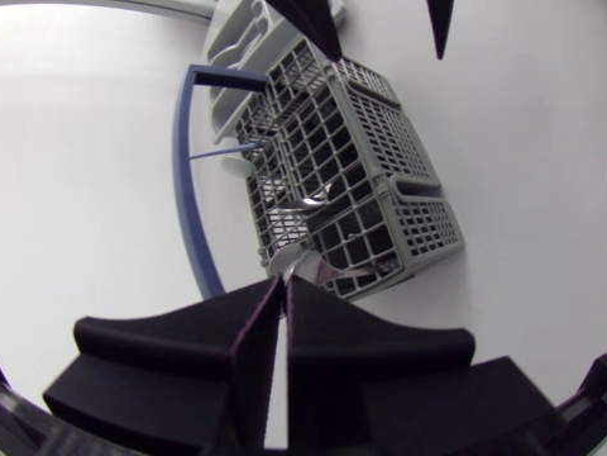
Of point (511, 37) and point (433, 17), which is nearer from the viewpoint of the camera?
point (433, 17)

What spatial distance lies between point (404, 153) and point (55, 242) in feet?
2.299

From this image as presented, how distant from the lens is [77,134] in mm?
579

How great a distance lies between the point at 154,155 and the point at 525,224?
0.833 metres

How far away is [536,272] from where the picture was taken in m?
0.182

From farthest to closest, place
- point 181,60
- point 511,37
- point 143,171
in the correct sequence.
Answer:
point 181,60 → point 143,171 → point 511,37

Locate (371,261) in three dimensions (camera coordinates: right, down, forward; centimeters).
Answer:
(4.3, 2.1, 17.7)

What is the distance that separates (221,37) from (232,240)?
474 millimetres

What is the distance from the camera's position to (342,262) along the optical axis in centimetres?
19.8

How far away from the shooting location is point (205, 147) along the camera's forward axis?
722 mm

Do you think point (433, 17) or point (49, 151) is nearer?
point (433, 17)

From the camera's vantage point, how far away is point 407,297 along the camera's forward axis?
0.287 meters

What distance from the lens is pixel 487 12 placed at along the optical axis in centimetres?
17.9

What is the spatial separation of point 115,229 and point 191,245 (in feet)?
1.874

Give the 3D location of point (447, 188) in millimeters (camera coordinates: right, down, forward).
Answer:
(137, -36, 248)

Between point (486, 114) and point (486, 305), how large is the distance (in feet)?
0.571

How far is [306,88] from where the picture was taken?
21.8cm

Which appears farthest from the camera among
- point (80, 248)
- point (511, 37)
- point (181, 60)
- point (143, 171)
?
point (181, 60)

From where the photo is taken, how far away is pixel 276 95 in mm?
247

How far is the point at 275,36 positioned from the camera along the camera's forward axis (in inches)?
15.43

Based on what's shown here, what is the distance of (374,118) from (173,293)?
595 mm

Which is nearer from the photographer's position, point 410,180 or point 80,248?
point 410,180

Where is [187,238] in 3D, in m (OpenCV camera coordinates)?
(-0.069, 0.007, 0.162)
